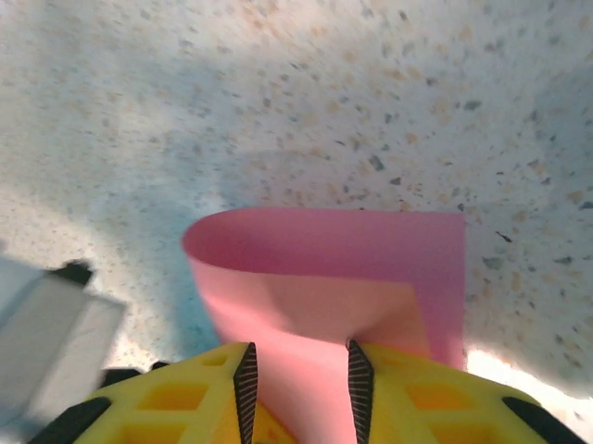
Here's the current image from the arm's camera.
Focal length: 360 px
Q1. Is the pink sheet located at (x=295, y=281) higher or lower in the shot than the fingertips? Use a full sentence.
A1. In the shot, the pink sheet located at (x=295, y=281) appears higher than the fingertips.

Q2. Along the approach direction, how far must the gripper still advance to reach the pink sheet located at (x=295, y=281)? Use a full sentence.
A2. The remaining forward travel before the fingers are even with the pink sheet located at (x=295, y=281) is 3cm.

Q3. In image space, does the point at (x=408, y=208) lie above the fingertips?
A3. Yes.

